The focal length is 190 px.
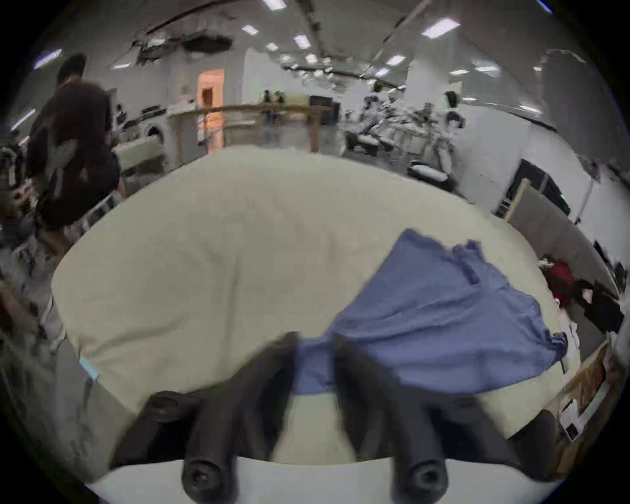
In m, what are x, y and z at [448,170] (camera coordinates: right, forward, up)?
(1.826, 1.972, 1.134)

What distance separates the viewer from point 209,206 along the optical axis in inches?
15.94

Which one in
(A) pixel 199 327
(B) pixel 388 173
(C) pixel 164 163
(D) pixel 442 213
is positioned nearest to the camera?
(A) pixel 199 327

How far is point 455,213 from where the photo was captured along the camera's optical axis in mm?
650

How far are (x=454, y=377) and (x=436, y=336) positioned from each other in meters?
0.094

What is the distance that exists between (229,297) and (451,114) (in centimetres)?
277.0

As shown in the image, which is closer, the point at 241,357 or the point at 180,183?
the point at 241,357

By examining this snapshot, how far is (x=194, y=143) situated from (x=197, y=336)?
108.18 inches

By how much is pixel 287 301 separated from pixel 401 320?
0.496ft

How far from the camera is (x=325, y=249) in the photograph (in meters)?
0.344

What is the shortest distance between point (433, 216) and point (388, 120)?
4.577m

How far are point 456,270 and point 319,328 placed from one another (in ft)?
1.112

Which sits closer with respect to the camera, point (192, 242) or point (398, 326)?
point (398, 326)

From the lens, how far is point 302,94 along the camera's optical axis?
5.486 metres

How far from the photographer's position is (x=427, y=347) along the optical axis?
188 millimetres

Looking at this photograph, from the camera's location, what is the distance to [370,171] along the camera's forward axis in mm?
830

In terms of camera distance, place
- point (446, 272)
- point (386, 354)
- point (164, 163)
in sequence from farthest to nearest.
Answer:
point (164, 163) → point (446, 272) → point (386, 354)

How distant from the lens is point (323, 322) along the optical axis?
23.4cm

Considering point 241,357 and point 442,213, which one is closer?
point 241,357

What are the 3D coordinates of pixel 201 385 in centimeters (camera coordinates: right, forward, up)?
(-12.5, 14.5, -14.7)

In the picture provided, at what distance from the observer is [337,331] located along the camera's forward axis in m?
0.188

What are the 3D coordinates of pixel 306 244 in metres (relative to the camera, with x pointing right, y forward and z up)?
(-0.017, 0.345, 0.014)

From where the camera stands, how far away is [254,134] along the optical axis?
236.8 centimetres
